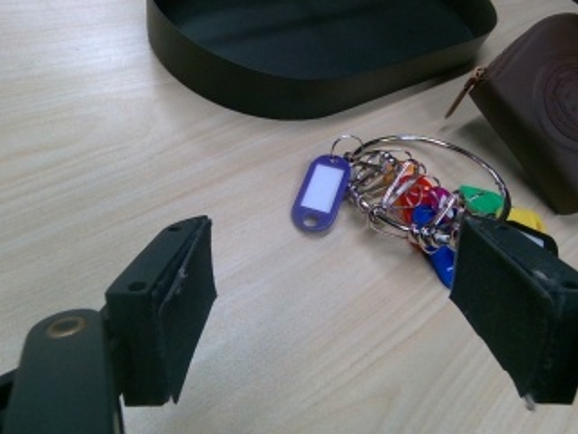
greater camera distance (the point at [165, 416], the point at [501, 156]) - The point at [501, 156].
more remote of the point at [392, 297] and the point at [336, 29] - The point at [336, 29].
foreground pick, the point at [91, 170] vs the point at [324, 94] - The point at [91, 170].
